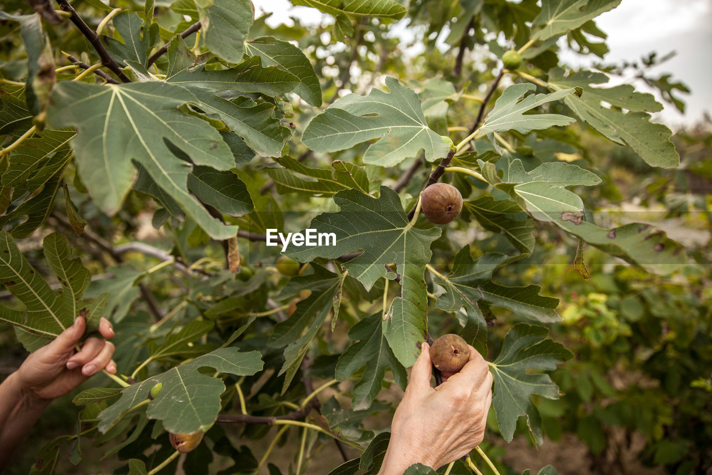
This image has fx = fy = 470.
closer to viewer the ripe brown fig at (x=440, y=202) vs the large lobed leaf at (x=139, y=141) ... large lobed leaf
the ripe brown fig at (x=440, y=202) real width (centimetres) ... 4.4
